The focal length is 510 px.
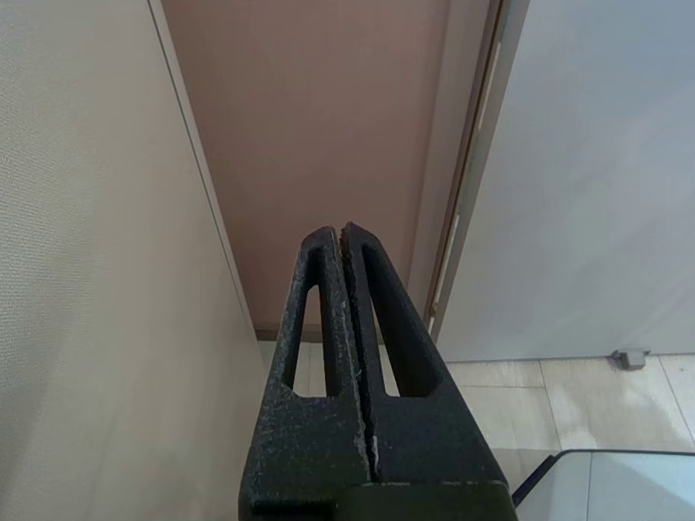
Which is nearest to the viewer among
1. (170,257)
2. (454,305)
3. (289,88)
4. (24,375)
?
(24,375)

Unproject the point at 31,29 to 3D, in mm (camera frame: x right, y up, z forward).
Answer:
(-144, 106, 216)

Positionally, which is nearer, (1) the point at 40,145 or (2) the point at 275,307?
(1) the point at 40,145

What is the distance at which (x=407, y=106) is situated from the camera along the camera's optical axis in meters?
0.563

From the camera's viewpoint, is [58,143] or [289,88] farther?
[289,88]

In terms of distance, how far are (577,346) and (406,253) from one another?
0.357 m

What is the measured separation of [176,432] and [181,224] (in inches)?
7.01

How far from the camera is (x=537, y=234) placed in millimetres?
662

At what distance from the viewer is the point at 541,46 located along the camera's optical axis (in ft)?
1.517

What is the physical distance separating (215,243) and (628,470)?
0.507 meters

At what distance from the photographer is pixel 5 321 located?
19.9 cm

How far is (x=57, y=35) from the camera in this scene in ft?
0.775

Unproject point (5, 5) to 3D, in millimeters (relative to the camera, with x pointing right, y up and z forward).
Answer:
(-144, 108, 198)

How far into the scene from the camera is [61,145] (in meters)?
0.241

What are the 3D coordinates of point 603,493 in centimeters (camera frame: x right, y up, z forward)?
(26.0, -23.9, 54.3)

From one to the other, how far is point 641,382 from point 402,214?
488mm

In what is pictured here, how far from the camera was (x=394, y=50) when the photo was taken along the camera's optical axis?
51.1 cm

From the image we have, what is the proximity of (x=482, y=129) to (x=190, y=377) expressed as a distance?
0.380m

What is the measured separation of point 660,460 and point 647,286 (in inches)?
10.44

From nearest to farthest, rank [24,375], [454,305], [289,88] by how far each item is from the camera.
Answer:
[24,375], [289,88], [454,305]

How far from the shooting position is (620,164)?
0.574 meters

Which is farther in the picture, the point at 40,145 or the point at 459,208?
the point at 459,208

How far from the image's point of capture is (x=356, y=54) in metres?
0.513
